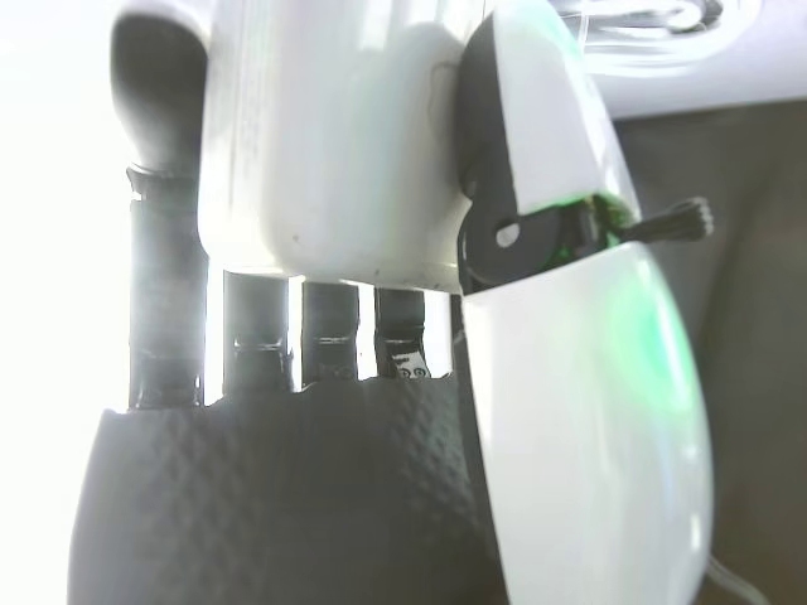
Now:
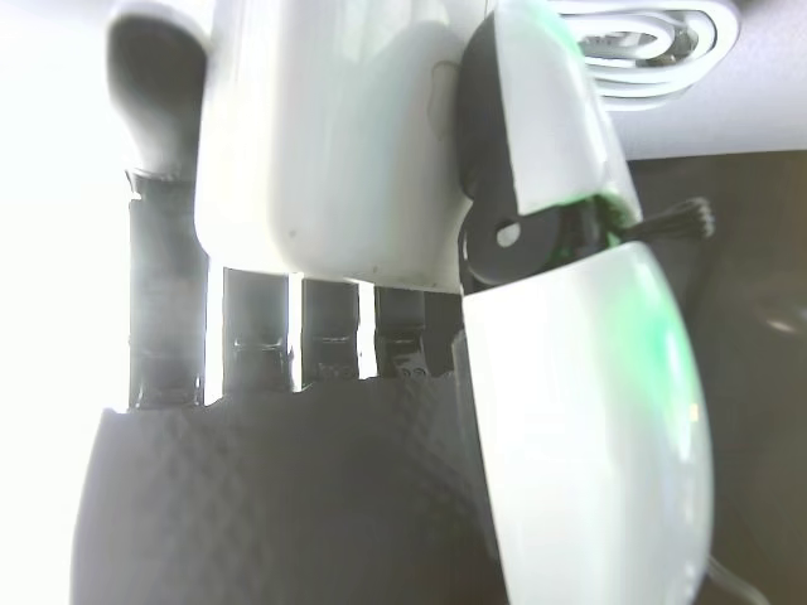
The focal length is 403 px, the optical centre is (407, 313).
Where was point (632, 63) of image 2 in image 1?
[663, 31]
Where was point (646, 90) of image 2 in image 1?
[675, 56]
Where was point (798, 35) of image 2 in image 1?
out of view
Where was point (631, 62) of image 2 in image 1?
[662, 30]
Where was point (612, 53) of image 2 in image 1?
[646, 24]
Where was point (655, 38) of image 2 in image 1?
[684, 10]
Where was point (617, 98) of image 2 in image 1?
[650, 63]
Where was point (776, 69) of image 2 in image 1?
out of view
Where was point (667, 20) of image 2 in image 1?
out of view
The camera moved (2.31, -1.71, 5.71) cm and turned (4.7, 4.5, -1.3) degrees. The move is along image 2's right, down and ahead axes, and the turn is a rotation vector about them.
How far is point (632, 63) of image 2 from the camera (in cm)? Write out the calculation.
Match in image 1: (663, 31)
Lens distortion: too large to triangulate
Estimated depth ~ 22.0 cm
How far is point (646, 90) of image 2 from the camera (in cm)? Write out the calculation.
Match in image 1: (675, 56)
Lens distortion: too large to triangulate
Estimated depth ~ 22.9 cm
